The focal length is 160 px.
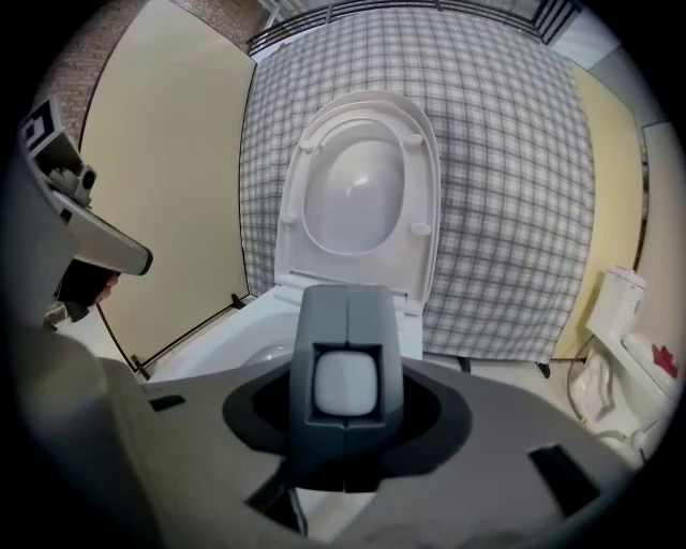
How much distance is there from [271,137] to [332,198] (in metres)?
0.683

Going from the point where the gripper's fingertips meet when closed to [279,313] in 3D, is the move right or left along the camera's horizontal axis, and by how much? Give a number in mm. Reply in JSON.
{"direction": "left", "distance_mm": 133}

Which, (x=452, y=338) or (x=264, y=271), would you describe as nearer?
(x=452, y=338)

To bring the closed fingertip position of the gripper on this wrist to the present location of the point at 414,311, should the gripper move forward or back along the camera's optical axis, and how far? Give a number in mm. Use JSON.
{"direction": "forward", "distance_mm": 210}

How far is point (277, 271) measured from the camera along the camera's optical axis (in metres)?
0.419

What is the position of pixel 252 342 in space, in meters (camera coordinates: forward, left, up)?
(0.285, 0.183, -0.143)

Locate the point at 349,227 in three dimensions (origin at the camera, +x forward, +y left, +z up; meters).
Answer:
(0.398, -0.016, 0.110)

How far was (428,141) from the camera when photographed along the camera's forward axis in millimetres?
259

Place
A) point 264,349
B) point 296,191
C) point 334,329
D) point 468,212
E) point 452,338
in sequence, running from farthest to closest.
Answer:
point 452,338 > point 468,212 > point 296,191 > point 264,349 > point 334,329

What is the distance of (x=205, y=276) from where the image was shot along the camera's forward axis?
77.8 cm

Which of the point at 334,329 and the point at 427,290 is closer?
the point at 334,329

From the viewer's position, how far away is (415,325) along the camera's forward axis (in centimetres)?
29.9

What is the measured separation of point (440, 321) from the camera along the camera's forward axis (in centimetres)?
61.4

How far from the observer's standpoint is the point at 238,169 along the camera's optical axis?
848 mm

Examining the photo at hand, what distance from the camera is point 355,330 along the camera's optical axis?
0.222 ft

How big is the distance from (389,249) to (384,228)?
7.6 centimetres

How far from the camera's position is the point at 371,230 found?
38.2cm

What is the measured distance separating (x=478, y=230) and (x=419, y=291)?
39.7cm

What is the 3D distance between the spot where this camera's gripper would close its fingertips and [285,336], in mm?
291

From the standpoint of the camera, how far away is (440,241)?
53.0 centimetres

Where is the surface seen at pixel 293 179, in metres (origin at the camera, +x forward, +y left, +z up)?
(0.368, 0.128, 0.232)

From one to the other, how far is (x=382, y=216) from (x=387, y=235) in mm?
48

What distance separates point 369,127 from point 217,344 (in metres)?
0.547

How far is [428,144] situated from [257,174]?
0.889m

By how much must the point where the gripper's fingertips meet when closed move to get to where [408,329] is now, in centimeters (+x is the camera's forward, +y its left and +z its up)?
(18.1, -13.1, -5.8)

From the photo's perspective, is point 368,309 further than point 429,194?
No

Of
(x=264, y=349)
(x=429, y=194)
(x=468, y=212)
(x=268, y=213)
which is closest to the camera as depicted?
(x=429, y=194)
